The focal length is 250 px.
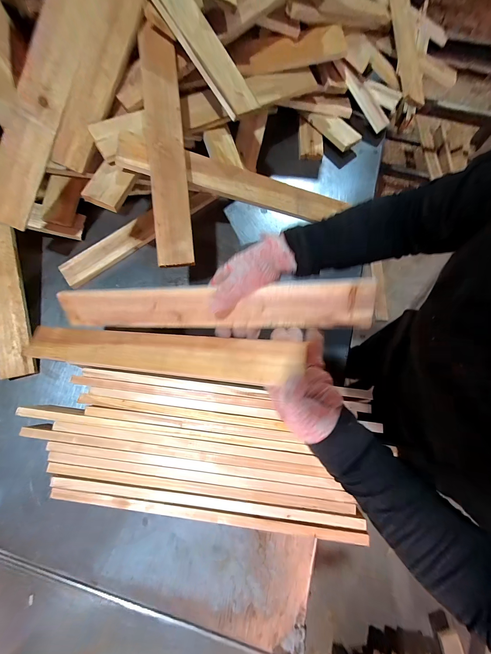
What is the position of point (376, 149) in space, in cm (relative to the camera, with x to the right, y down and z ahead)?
(32.9, -44.5, 62.8)

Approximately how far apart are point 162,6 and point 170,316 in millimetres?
494

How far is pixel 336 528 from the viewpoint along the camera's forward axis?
37.6cm

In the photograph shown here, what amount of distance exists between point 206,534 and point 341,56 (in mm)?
1007

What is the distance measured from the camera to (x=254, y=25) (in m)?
0.485

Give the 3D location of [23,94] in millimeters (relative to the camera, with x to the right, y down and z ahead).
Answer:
(-355, -372, 400)

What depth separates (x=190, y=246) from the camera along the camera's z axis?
417 millimetres

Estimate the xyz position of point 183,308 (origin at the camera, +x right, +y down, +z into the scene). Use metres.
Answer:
(-0.093, -0.028, 0.372)

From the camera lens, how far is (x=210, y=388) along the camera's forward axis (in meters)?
0.429

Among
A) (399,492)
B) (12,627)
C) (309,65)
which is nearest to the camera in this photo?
(399,492)

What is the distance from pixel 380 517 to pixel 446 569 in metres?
0.060

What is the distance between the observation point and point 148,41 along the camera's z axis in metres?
0.442

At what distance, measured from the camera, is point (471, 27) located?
1.482 m

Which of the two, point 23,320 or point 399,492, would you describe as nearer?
point 399,492

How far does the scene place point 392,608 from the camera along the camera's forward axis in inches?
39.14

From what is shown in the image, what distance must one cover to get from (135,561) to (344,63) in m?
1.091

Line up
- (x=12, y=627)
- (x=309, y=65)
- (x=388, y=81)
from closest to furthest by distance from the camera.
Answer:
(x=12, y=627) → (x=309, y=65) → (x=388, y=81)

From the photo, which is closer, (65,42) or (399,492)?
(399,492)

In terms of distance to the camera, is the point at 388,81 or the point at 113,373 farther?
the point at 388,81

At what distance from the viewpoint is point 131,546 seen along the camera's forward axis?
0.416m

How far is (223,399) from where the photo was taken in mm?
425

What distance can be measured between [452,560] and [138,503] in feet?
1.282

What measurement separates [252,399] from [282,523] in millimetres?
185
